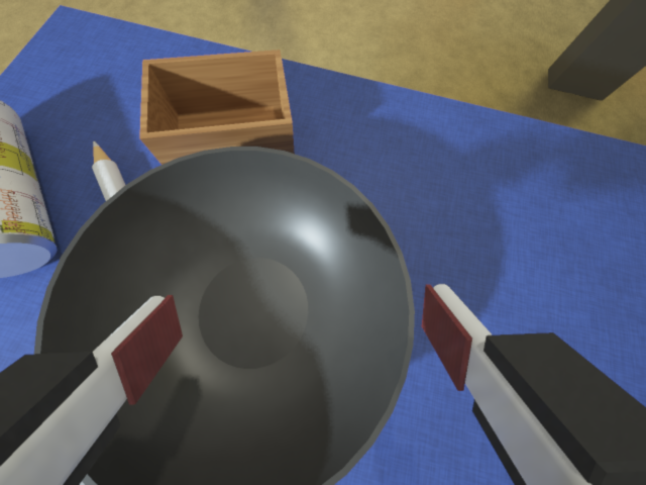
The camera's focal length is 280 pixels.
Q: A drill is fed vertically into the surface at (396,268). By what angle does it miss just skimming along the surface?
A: 13 degrees.
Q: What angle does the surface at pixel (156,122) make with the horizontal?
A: 90 degrees.
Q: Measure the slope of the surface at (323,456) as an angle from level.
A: 67 degrees.
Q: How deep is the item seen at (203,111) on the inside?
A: 2.0 inches.
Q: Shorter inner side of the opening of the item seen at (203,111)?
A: 2.5 inches.
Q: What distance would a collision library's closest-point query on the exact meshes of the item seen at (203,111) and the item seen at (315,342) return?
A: 0.9 inches.
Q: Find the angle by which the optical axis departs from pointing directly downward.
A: 19 degrees.
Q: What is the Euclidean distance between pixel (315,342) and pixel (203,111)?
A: 8.8 inches.
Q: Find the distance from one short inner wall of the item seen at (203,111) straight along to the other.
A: 3.7 inches.
